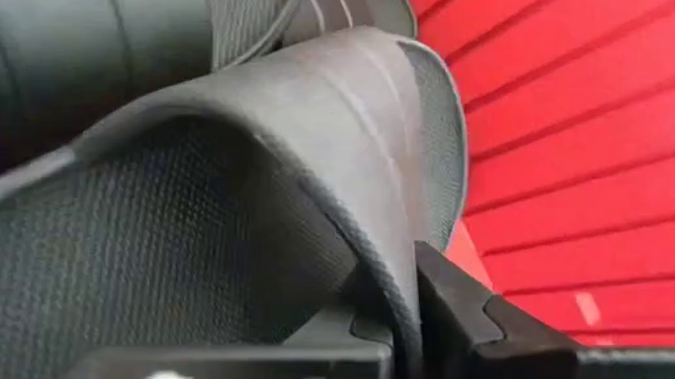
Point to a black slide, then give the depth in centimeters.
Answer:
(264, 168), 11.7 centimeters

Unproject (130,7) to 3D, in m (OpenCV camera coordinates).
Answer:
(-0.045, -0.040, 0.095)

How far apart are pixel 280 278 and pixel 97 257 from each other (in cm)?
4.6

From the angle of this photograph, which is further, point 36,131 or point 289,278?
point 289,278

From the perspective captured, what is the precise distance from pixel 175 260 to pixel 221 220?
0.049 ft

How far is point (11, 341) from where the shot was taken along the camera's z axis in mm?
94

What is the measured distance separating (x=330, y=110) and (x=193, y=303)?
67mm

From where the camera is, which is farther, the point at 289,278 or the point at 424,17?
the point at 424,17

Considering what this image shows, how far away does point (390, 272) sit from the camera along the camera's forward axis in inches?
2.75

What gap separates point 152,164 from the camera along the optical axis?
0.337ft

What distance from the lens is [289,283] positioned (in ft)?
0.406

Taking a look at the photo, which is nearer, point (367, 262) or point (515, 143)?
point (367, 262)

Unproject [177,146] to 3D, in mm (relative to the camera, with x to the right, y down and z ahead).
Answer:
(-38, -10, 104)

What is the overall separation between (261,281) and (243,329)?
0.046ft

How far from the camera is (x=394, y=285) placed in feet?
0.227

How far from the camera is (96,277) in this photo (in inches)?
4.01

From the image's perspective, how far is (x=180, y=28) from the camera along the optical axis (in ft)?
0.349

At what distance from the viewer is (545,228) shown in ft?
0.844
